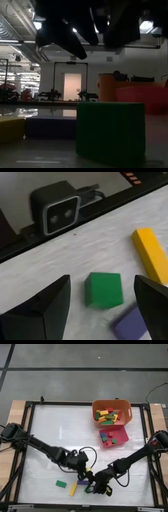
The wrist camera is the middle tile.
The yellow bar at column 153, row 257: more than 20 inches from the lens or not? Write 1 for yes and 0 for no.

0

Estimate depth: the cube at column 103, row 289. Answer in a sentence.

The distance between the camera and the cube at column 103, row 289 comes out to 6 inches.

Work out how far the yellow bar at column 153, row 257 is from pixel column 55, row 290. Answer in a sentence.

The segment joining the yellow bar at column 153, row 257 and pixel column 55, row 290 has a length of 6 inches.

